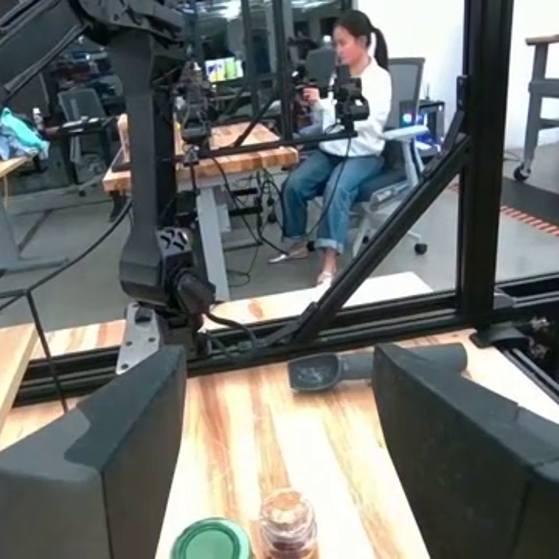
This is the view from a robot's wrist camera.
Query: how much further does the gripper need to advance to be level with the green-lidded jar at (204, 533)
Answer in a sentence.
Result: Counting only the direction the gripper points, the green-lidded jar at (204, 533) is ahead of the jaw tips by 0.123 metres.
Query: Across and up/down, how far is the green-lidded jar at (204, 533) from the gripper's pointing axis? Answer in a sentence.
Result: To center the green-lidded jar at (204, 533) on the tool axis, the gripper moves 0.032 metres to the left and 0.176 metres down.
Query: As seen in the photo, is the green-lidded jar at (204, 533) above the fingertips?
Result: No.
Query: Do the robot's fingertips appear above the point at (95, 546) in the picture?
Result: Yes.
